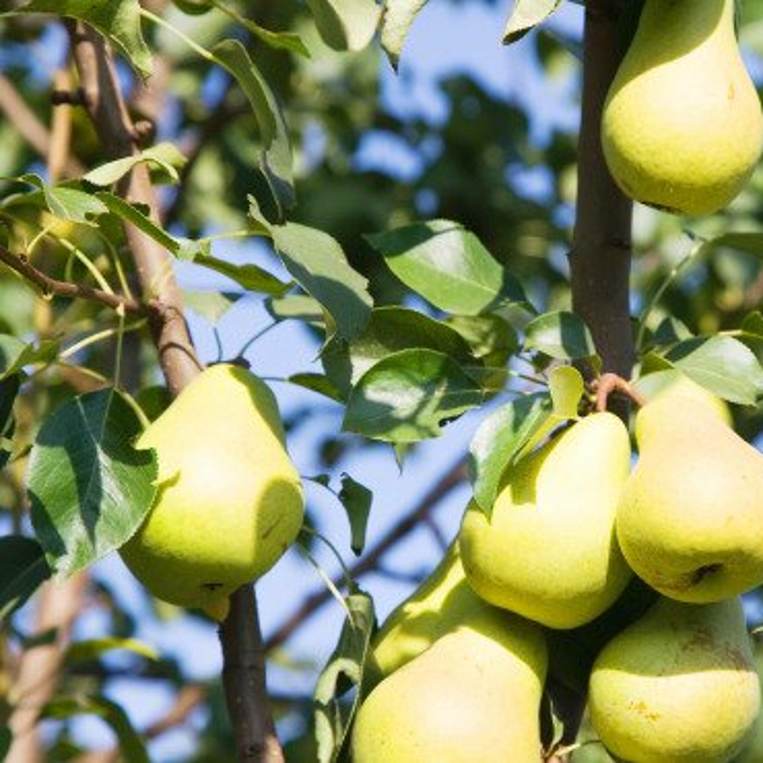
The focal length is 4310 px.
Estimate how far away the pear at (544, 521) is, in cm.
162.3
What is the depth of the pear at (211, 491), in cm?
163.4
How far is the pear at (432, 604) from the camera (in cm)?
168.9
